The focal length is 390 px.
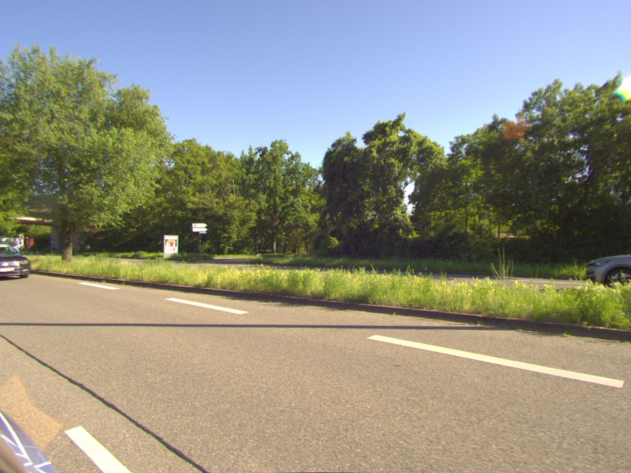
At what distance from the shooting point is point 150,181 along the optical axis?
783 inches

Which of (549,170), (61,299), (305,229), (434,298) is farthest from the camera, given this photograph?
(305,229)

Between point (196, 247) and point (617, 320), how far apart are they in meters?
48.4

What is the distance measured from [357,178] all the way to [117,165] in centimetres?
1890

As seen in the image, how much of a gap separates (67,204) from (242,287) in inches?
409

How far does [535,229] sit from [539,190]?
10885mm

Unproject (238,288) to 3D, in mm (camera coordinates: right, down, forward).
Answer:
(-2041, 1353, 10485)

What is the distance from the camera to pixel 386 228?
30.8m

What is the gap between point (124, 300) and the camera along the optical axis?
9985 millimetres

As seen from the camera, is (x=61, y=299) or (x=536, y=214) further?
(x=536, y=214)

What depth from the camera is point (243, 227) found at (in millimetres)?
47631

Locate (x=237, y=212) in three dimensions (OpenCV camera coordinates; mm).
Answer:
(-8841, -2646, 44888)

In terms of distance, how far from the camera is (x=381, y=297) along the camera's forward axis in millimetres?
7876

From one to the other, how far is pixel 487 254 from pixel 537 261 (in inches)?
155

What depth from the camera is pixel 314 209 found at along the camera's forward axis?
59.6 m

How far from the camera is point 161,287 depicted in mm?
11942

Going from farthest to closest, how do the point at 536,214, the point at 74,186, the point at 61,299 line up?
1. the point at 536,214
2. the point at 74,186
3. the point at 61,299

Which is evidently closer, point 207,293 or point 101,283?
point 207,293

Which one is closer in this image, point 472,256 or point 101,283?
point 101,283

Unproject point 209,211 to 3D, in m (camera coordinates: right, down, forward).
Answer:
(-13.92, -3.25, 51.84)

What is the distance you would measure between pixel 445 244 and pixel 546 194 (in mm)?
8363

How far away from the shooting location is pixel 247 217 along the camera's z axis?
46.7m

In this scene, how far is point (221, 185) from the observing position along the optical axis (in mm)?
50881
